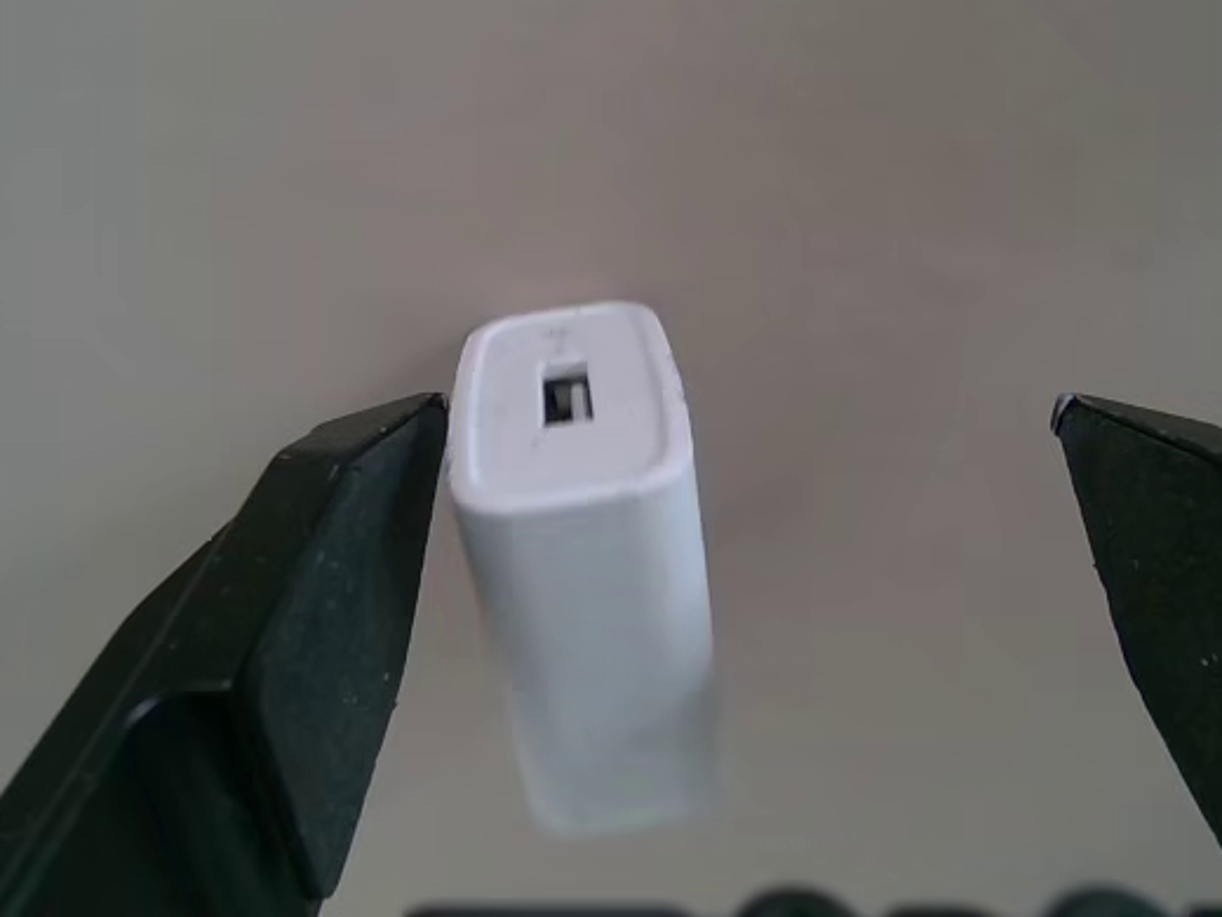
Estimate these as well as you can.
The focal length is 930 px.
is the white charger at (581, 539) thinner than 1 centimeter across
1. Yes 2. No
2
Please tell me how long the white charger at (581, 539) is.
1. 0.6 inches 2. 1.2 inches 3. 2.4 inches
3
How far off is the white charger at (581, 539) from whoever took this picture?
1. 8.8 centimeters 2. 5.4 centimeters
1
